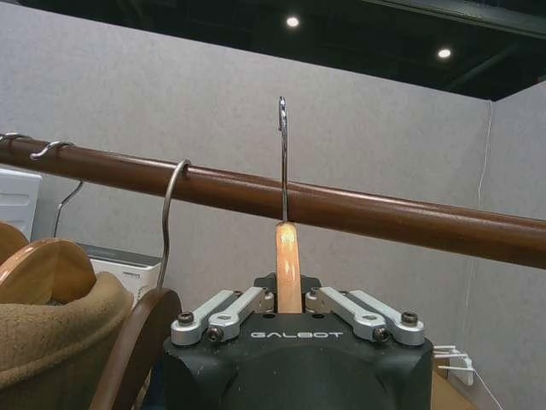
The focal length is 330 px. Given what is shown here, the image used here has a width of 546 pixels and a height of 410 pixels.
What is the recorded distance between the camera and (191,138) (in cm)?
169.1

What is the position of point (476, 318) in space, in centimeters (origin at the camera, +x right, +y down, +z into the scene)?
(100.2, 53.9, 161.0)

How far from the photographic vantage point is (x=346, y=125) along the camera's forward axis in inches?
67.40

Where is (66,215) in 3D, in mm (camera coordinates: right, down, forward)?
(-1023, 43, 1666)

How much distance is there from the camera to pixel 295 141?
170.5 centimetres

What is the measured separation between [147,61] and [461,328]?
6.886 ft

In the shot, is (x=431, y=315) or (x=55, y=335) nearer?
(x=55, y=335)

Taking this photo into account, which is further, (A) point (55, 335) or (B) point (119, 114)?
(B) point (119, 114)

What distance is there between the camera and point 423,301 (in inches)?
68.34

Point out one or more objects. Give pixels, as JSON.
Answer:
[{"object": "rail", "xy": [358, 212]}]

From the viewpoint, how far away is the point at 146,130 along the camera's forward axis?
1681 millimetres

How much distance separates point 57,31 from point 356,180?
5.465 ft

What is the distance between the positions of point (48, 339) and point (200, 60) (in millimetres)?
1668

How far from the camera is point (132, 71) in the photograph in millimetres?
1665

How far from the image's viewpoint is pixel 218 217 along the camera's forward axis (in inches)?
67.09

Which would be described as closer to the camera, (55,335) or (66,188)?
(55,335)

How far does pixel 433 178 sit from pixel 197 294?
1361 millimetres

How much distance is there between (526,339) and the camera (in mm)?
1331
